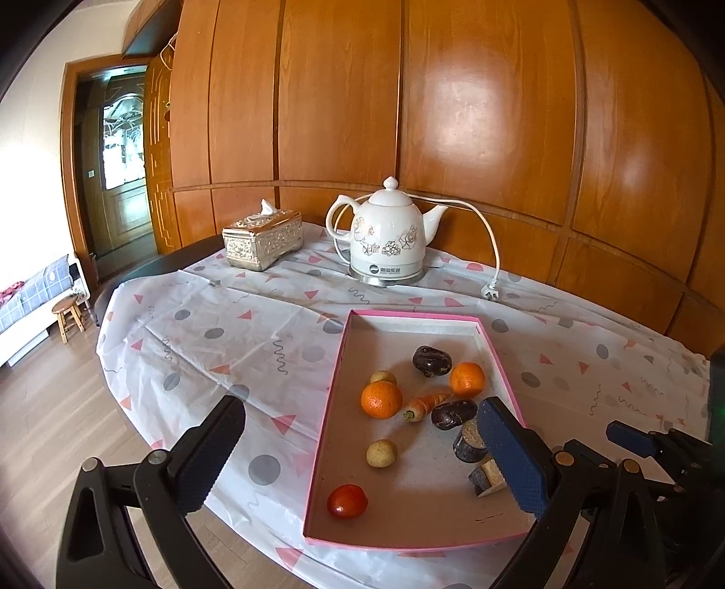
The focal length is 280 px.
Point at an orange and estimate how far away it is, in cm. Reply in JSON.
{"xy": [381, 399], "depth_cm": 24.4}
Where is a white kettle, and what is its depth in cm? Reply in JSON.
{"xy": [389, 236], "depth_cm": 46.8}
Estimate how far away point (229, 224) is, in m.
0.92
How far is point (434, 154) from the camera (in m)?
0.50
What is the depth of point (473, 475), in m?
0.19
